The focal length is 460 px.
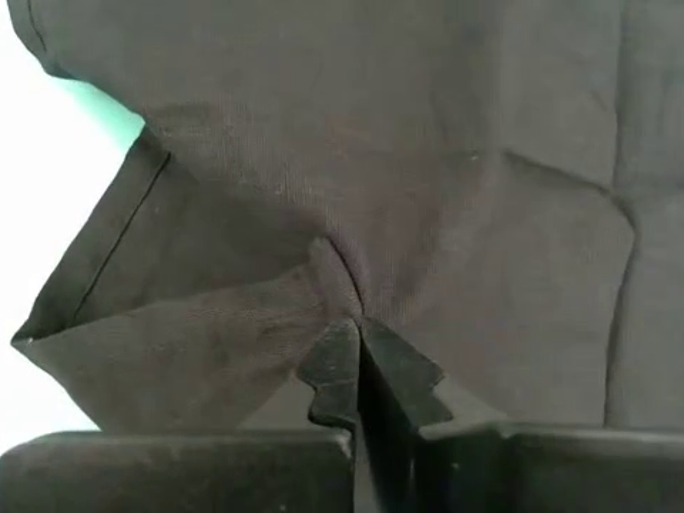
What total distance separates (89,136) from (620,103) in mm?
205

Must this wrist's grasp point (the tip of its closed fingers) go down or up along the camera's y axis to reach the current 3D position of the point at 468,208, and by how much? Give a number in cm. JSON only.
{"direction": "up", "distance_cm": 3.6}

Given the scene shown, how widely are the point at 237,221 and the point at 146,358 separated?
0.168ft

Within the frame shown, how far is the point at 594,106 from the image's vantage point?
0.635 ft

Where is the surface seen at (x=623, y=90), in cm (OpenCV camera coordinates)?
(11.3, -6.7, 19.5)

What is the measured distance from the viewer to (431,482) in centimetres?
5.8

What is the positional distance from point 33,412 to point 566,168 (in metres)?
0.212

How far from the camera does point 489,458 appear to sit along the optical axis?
44 mm

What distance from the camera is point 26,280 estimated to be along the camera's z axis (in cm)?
14.5

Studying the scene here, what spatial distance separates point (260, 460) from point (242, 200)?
12.1 centimetres

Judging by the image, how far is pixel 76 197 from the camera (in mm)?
151

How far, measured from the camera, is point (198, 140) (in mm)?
142

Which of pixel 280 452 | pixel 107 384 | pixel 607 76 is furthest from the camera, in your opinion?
pixel 607 76

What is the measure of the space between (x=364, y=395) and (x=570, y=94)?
0.163 meters

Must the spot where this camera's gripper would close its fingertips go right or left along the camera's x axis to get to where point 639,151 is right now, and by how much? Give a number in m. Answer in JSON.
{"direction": "right", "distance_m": 0.118}

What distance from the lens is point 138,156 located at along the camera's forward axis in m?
0.153

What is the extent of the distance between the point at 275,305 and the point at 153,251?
0.148 ft

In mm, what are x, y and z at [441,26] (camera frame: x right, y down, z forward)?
(37, -87, 177)

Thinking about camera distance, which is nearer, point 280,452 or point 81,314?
point 280,452

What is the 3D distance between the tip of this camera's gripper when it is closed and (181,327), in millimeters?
60

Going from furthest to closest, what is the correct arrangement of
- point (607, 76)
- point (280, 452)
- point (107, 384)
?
1. point (607, 76)
2. point (107, 384)
3. point (280, 452)

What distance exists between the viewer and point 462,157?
17.6 centimetres

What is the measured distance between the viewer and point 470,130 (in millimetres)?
177

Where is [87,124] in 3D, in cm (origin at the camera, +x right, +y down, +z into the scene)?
(-8.9, -4.6, 15.5)

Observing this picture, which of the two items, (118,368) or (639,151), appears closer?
(118,368)

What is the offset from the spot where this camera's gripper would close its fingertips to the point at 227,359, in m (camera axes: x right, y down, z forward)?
(-0.037, 0.013, 0.031)
